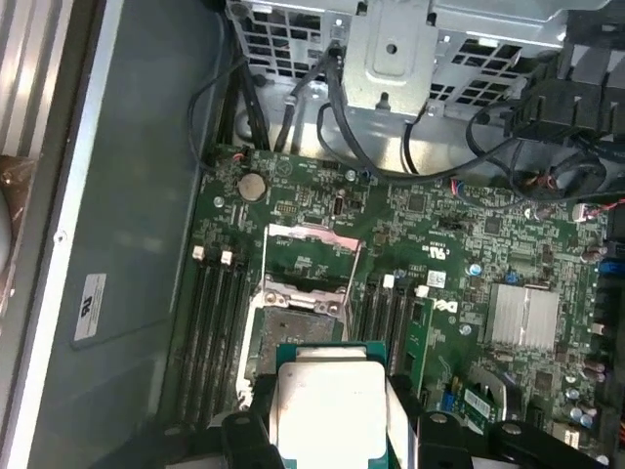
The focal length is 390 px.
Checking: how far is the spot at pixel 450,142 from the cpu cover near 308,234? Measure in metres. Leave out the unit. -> 0.135
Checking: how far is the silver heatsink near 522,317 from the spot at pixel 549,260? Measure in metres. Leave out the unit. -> 0.048
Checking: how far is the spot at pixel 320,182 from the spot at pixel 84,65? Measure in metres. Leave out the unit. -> 0.175
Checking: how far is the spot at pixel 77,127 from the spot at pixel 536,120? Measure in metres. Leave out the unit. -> 0.228
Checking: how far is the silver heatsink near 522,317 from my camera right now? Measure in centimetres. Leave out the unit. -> 27.0
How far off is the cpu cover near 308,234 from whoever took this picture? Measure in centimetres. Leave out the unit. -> 28.8
